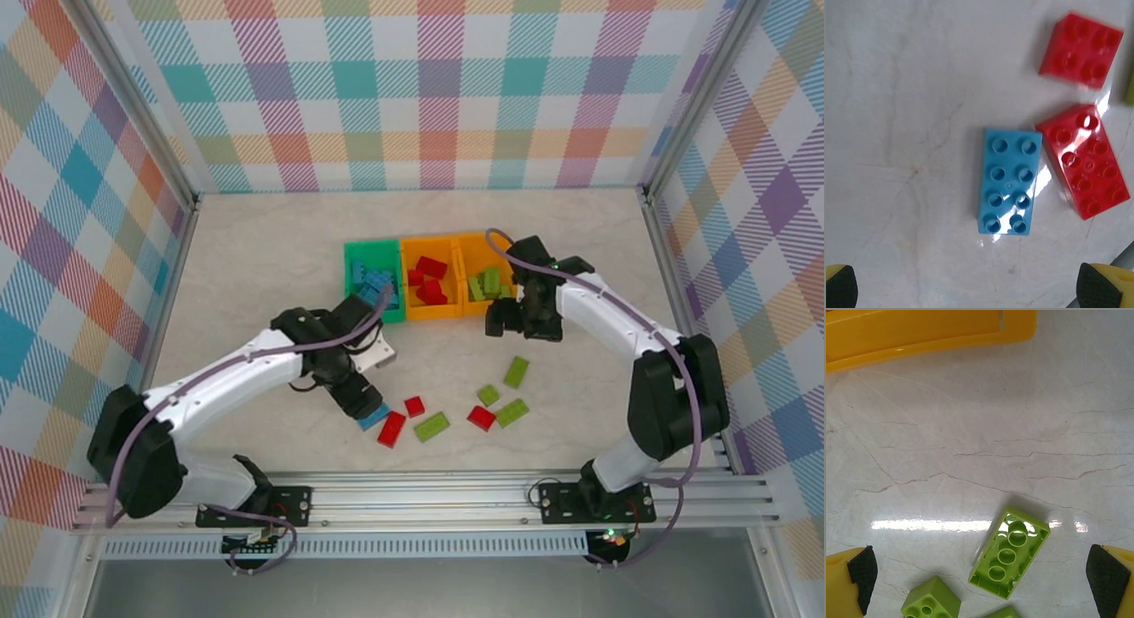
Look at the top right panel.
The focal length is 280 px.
How far do I need to slide sideways to line up with the blue brick near x=1009, y=182? right: 1.0 inches
Determine how far the end effector tips are from the long red brick near x=1083, y=161. 4.2 inches
Give the along-axis distance from the fingertip plane to the blue brick near x=1009, y=182. 3.1 inches
